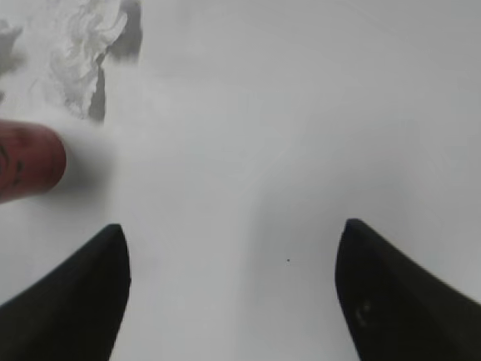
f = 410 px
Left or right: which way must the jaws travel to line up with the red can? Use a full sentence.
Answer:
To line up with the red can, the gripper must shift left.
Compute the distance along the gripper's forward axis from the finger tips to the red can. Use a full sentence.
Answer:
Along where the gripper points, the separation between its tips and the red can is 10.9 cm.
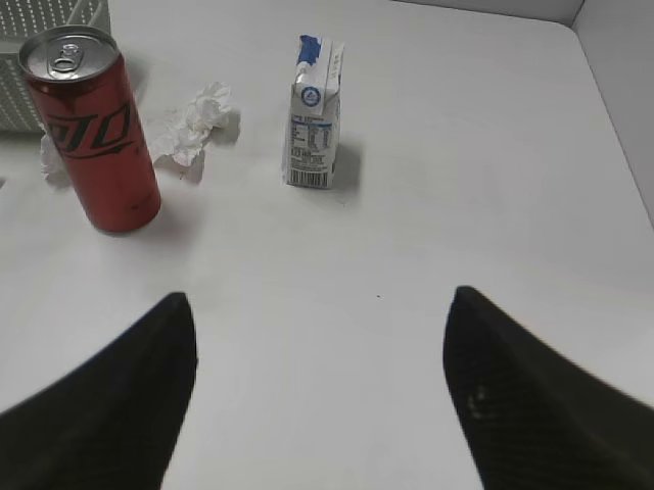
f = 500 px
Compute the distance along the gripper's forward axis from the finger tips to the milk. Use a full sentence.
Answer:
Along where the gripper points, the separation between its tips and the milk is 26.1 cm.
